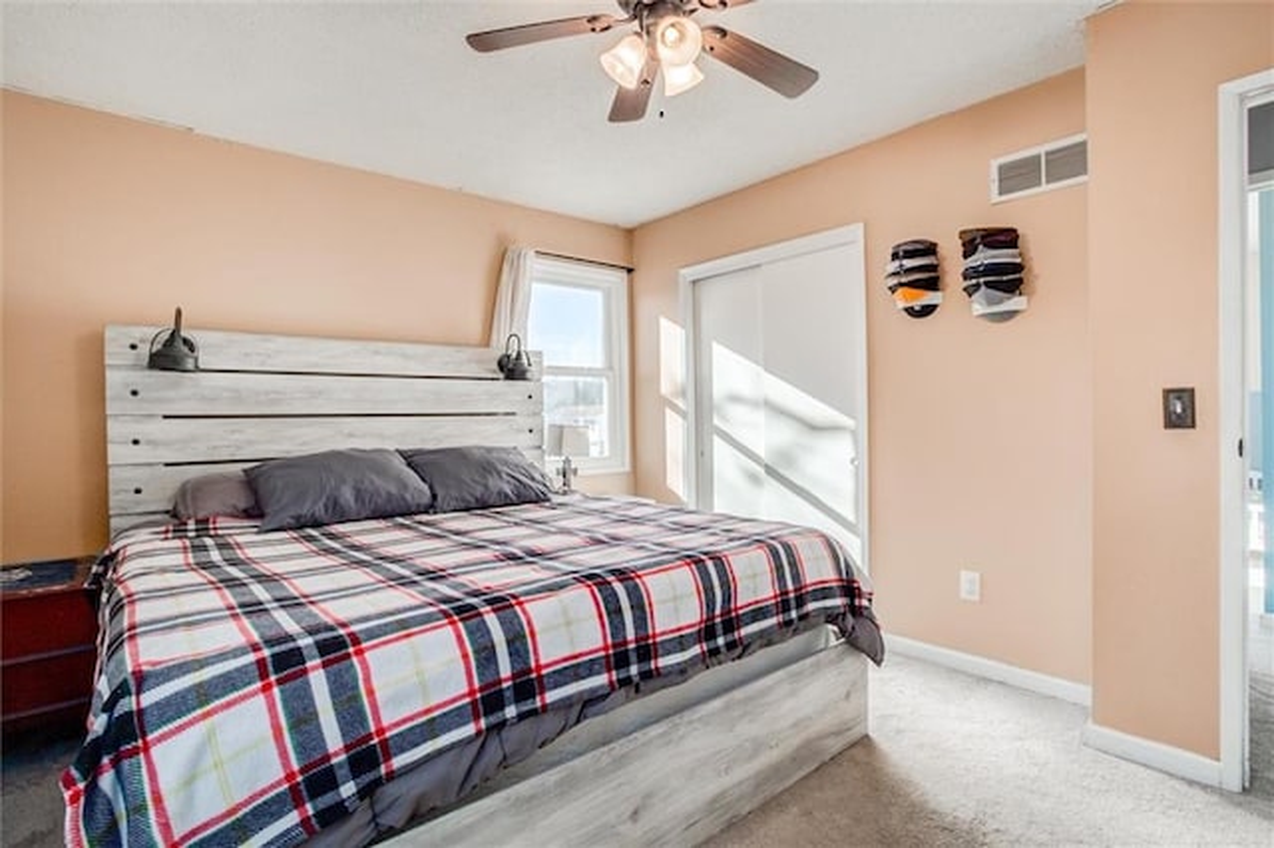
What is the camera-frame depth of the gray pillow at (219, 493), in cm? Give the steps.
Edges: (171, 503), (255, 499)
Real span across the view ≈ 33.6 cm
Span in the image = √((255 − 171)² + (503 − 499)²) = 84 px
Focal length ≈ 650 px
Distance = focal length × real span / span in the image = 650 × 33.6 / 84 = 260.0 cm
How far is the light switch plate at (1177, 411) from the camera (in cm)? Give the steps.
Edges: (1179, 387), (1179, 430)
Real span across the view ≈ 13.2 cm
Span in the image = 430 − 387 = 43 px
Distance = focal length × real span / span in the image = 650 × 13.2 / 43 = 199.5 cm
